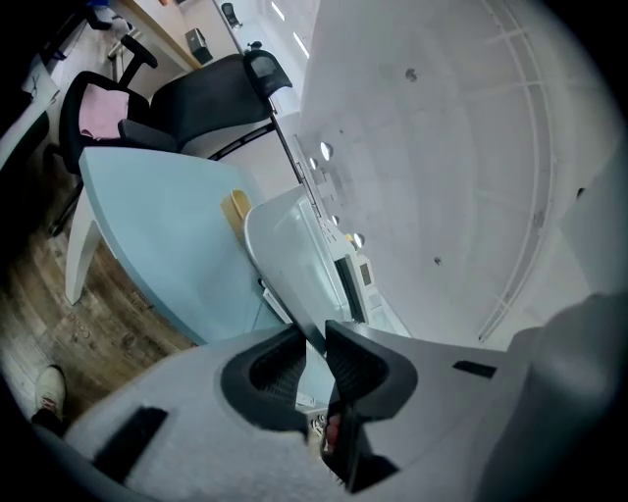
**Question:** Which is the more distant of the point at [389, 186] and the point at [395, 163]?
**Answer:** the point at [389, 186]

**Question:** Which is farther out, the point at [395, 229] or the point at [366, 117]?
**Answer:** the point at [395, 229]

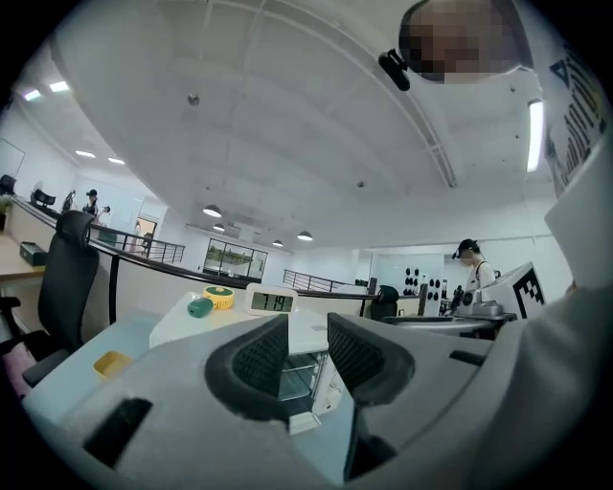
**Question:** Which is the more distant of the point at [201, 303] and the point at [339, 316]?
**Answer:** the point at [201, 303]

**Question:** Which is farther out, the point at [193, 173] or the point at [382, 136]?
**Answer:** the point at [193, 173]

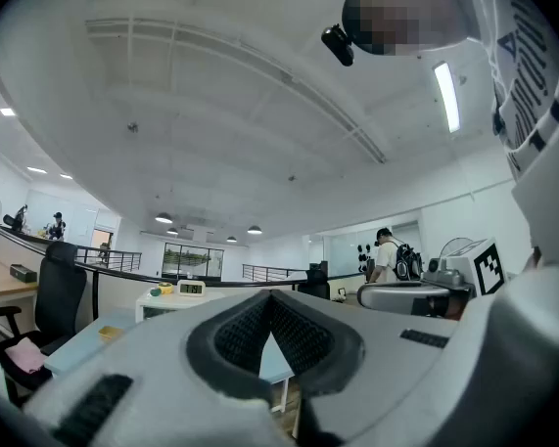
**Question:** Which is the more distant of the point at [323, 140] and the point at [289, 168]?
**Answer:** the point at [289, 168]

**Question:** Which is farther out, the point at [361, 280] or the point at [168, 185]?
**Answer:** the point at [168, 185]

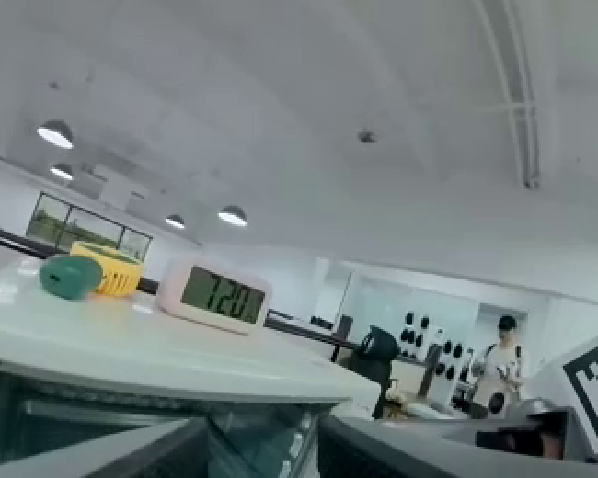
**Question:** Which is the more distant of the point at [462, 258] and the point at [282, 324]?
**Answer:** the point at [462, 258]

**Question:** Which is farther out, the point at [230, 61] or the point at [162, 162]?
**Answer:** the point at [162, 162]

